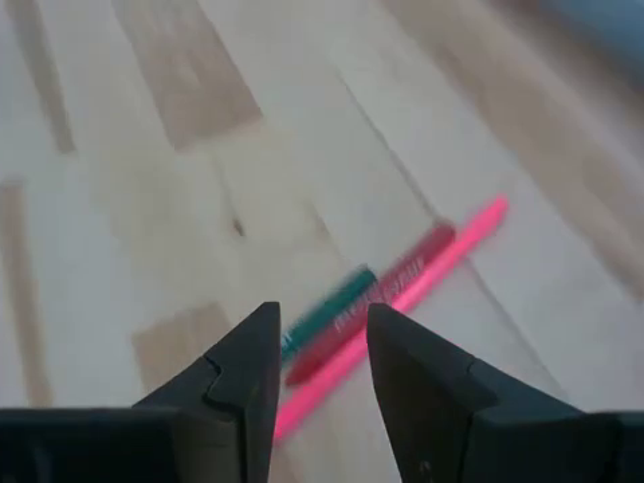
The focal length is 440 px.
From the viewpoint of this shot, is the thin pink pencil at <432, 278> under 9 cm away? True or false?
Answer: False.
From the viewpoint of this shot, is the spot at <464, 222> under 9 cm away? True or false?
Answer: False.
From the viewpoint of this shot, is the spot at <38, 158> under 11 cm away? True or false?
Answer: False.
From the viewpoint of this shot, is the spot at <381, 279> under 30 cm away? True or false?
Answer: True.
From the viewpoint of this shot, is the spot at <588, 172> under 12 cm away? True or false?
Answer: False.
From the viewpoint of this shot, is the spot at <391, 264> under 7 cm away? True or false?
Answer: False.
